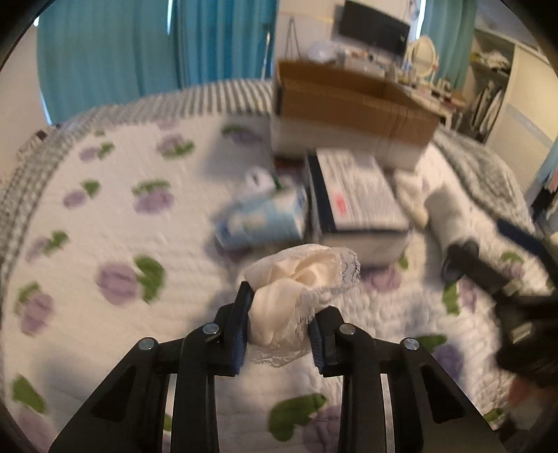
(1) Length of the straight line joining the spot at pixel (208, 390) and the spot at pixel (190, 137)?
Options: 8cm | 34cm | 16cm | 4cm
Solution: 34cm
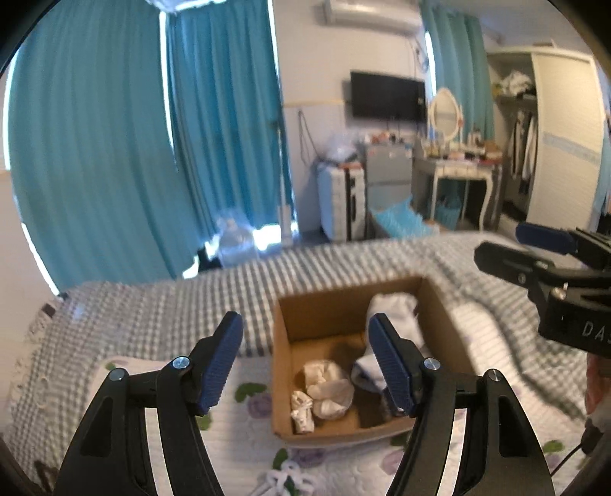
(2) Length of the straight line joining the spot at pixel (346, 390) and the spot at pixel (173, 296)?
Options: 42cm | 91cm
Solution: 42cm
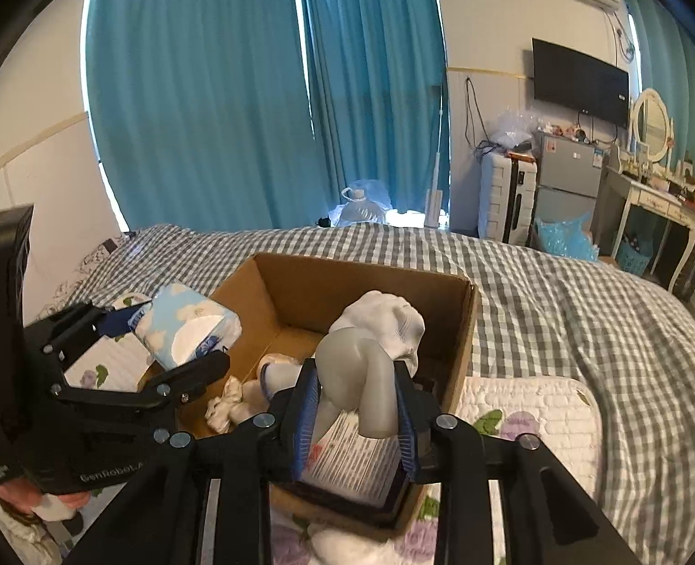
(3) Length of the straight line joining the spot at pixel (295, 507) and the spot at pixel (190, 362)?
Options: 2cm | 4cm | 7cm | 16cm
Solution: 16cm
